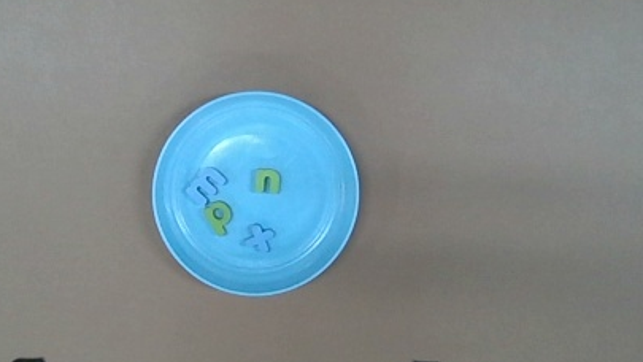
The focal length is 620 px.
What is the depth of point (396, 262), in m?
0.634
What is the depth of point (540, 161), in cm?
63.2
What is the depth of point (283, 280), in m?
0.609
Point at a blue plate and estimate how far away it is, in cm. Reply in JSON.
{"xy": [256, 188], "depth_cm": 61.4}
